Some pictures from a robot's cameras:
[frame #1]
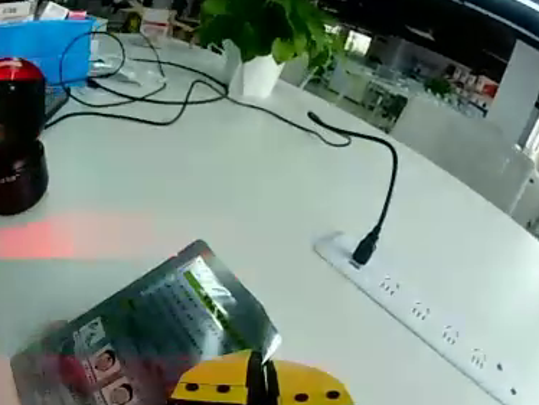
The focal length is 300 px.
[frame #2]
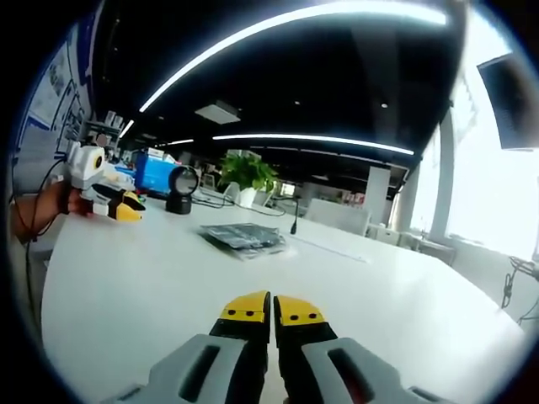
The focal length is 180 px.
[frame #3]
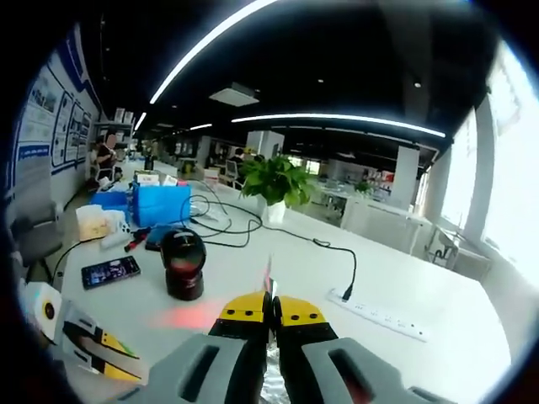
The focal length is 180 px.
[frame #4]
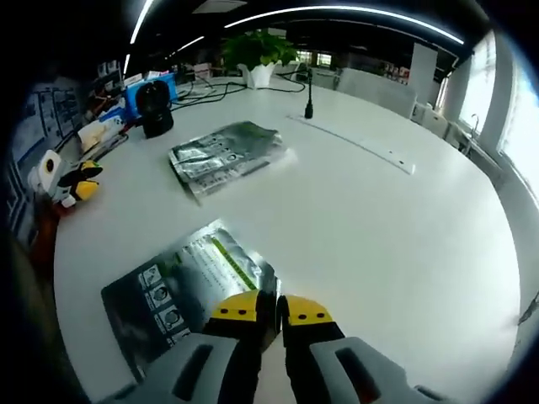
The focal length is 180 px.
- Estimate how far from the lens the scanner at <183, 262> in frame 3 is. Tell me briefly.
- Roughly 0.276 m.
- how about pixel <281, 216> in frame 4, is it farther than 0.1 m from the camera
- yes
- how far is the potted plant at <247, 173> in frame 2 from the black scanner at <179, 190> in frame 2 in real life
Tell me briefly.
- Around 0.554 m, point to point.
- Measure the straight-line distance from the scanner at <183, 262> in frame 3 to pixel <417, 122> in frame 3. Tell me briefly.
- Roughly 4.068 m in a straight line.
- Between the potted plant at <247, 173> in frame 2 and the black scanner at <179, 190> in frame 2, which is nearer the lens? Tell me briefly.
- Going with the black scanner.
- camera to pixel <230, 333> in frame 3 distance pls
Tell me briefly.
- It's about 0.058 m away.
